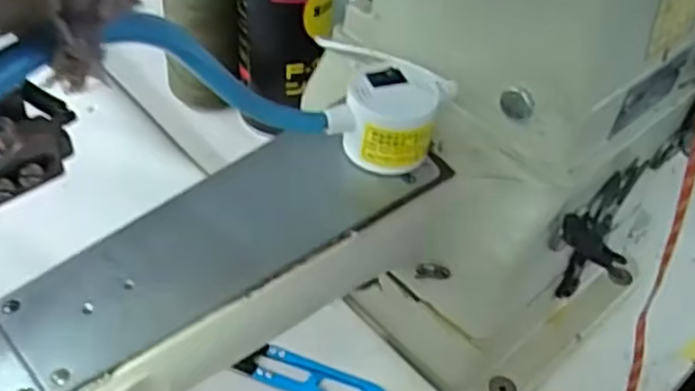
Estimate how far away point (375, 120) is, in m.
0.269
